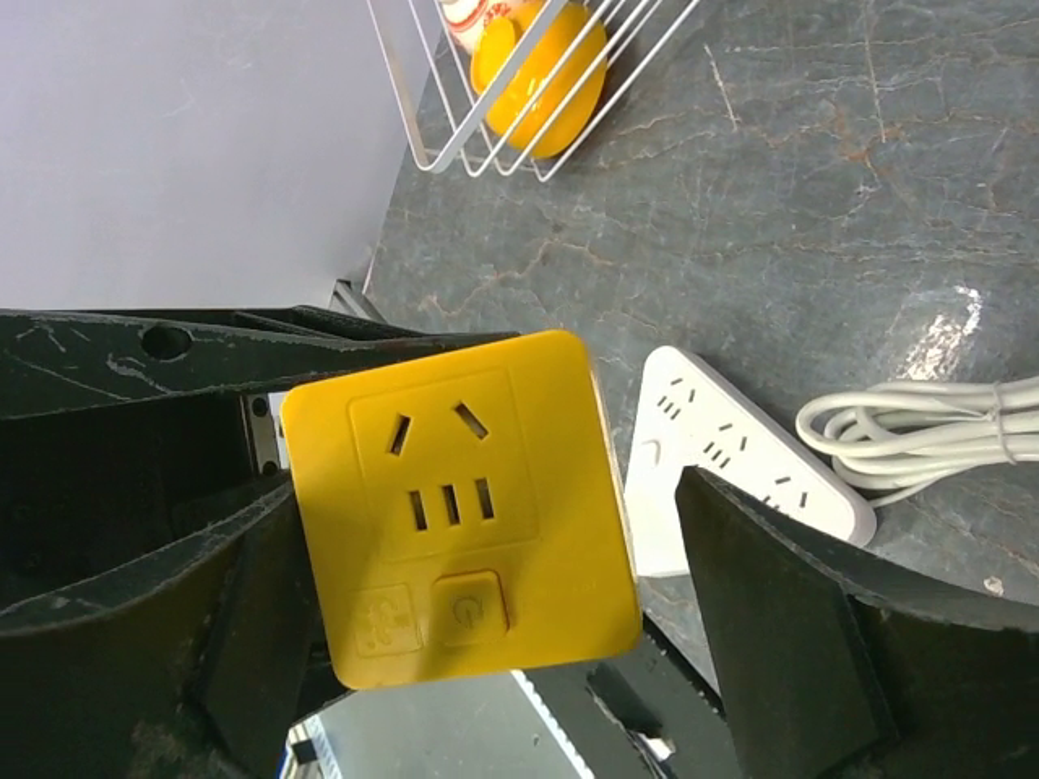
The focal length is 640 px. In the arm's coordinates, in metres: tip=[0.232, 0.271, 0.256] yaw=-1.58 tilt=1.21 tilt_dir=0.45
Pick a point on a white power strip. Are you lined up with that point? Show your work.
White power strip: at (694, 421)
Spot straight below the gripper: (876, 473)
Offset right in the image ≈ -0.090 m
Offset up in the image ≈ 0.030 m
Image right, in the arm's axes = (cos(yaw), sin(yaw)) = (cos(-1.58), sin(-1.58)) = (-0.009, -1.000)
Image up, in the arm's axes = (-sin(yaw), cos(yaw)) = (1.000, -0.009)
Move = offset right × image right + offset up × image up = -0.090 × (-0.009, -1.000) + 0.030 × (1.000, -0.009) = (0.031, 0.090) m
Target = tip + move = (0.232, 0.271) + (0.031, 0.090) = (0.263, 0.361) m
Length of the move = √(0.031² + 0.090²) = 0.095 m
Lined up (within 0.02 m)? 0.095 ≥ 0.02, so no
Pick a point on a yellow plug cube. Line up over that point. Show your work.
Yellow plug cube: at (456, 474)
Spot straight below the gripper: (876, 473)
Offset right in the image ≈ 0.020 m, ignoring height (the point only appears left of the landing spot because of the viewpoint)
Offset up in the image ≈ 0.001 m
Image right, in the arm's axes = (cos(yaw), sin(yaw)) = (cos(-1.58), sin(-1.58)) = (-0.009, -1.000)
Image up, in the arm's axes = (-sin(yaw), cos(yaw)) = (1.000, -0.009)
Move = offset right × image right + offset up × image up = 0.020 × (-0.009, -1.000) + 0.001 × (1.000, -0.009) = (0.001, -0.020) m
Target = tip + move = (0.232, 0.271) + (0.001, -0.020) = (0.233, 0.251) m
Length of the move = √(0.001² + (-0.020)²) = 0.02002 m
Lined up already (within 0.02 m)? 0.02002 ≥ 0.02, so no
